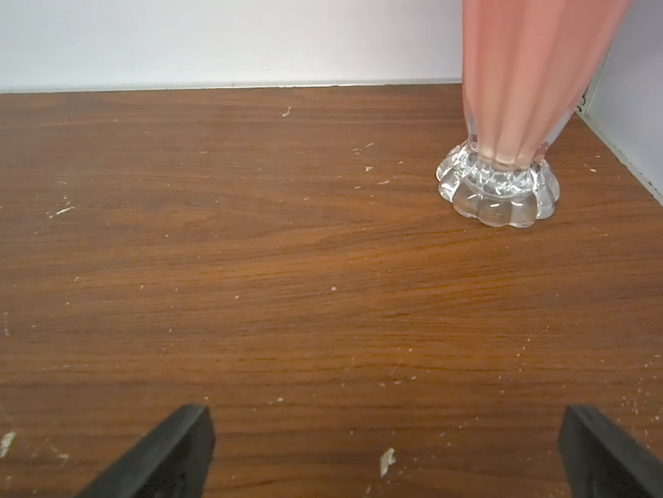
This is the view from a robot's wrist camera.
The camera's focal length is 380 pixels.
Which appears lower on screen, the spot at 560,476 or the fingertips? The spot at 560,476 is lower in the shot.
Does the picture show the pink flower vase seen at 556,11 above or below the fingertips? In the picture, the pink flower vase seen at 556,11 is above the fingertips.
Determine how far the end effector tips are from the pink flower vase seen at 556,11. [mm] 191 millimetres away.
